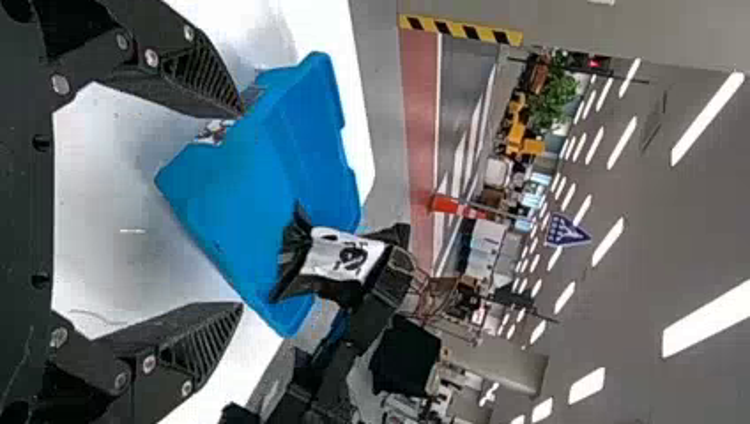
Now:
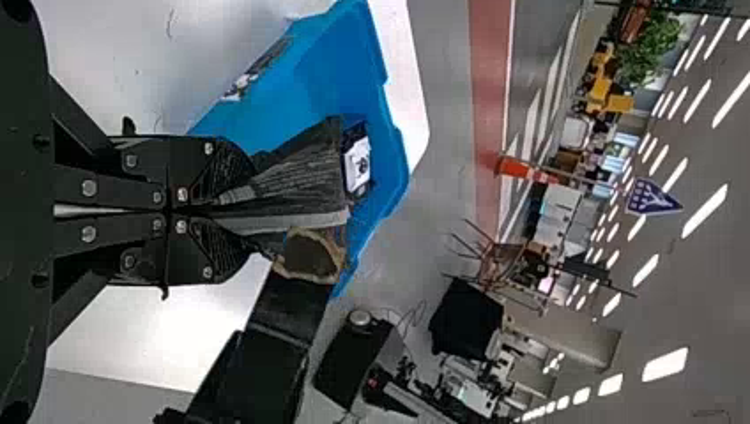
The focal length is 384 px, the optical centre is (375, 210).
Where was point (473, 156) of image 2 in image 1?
[408, 194]
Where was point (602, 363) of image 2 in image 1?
[533, 390]
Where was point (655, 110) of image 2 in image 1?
[562, 153]
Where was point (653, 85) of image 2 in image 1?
[559, 131]
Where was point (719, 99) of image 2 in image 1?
[611, 145]
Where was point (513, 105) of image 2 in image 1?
[442, 147]
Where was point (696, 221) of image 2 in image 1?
[601, 251]
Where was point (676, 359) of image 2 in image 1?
[595, 379]
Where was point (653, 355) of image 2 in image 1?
[576, 378]
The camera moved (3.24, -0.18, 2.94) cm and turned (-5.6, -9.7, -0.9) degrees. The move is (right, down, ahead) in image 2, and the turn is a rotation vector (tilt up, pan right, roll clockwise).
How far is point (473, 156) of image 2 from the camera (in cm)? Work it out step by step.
Match in image 1: (408, 194)
Lens distortion: small
With the camera's turn undone = (408, 194) rotated by (5.6, 9.7, 0.9) degrees = (476, 156)
Disparity in x = 476 − 473 = 3 px, too small to triangulate
Depth by eye ≈ 396.3 cm
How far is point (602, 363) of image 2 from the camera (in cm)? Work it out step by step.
Match in image 1: (533, 390)
Lens distortion: small
With the camera's turn undone = (533, 390) rotated by (5.6, 9.7, 0.9) degrees = (604, 362)
Disparity in x = 604 − 602 = 2 px, too small to triangulate
Depth by eye ≈ 658.8 cm
